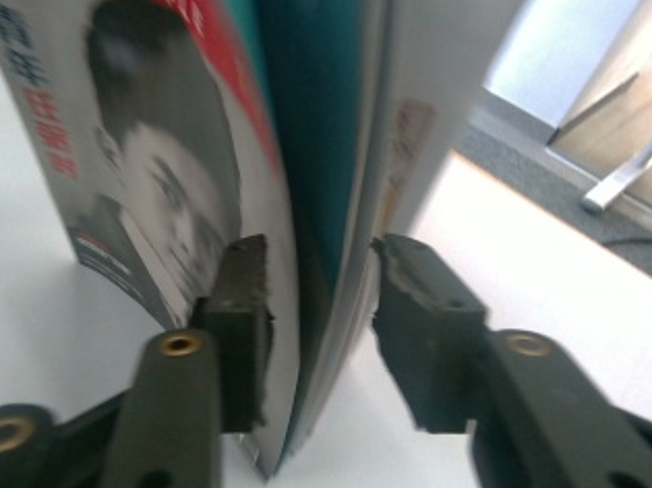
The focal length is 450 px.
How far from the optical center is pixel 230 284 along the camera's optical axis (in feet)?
0.27

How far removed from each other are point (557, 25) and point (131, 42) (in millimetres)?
1804

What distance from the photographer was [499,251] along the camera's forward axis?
402 mm

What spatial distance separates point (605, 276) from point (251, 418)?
1.344 feet

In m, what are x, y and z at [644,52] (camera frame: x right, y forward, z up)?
(1.365, 2.064, 0.825)

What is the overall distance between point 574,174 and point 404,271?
1.85 metres

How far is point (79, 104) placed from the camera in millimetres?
175

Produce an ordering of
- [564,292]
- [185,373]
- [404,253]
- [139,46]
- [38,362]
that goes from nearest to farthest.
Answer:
[185,373], [404,253], [139,46], [38,362], [564,292]

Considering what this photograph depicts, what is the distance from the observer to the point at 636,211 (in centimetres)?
161.7

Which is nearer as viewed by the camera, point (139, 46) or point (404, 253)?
point (404, 253)

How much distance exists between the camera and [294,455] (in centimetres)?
25.7

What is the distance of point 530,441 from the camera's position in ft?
0.19

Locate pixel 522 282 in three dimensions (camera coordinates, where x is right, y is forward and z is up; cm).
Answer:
(15.9, 38.1, -3.1)

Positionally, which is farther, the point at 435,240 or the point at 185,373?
the point at 435,240

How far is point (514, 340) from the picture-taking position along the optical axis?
0.243 feet

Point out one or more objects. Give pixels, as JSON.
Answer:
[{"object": "cover", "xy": [160, 195]}]

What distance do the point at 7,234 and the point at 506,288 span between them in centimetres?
39.2

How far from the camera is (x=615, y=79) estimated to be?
76.02 inches
